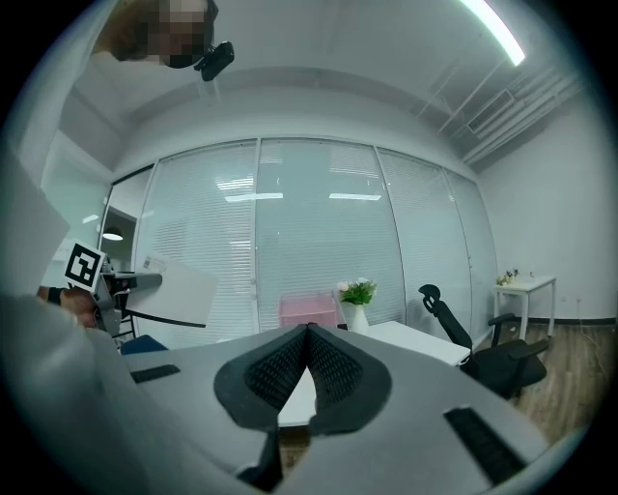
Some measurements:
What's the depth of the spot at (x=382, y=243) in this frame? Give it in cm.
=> 105.3 cm
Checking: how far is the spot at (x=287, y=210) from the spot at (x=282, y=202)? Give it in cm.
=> 7.1 cm
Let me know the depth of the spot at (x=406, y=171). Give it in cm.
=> 127.7 cm
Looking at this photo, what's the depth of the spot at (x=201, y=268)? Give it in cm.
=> 84.8 cm
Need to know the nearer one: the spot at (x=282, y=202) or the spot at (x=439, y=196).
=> the spot at (x=282, y=202)
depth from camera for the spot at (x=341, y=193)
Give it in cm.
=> 108.8 cm
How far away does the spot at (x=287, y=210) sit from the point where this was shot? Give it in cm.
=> 100.3 cm
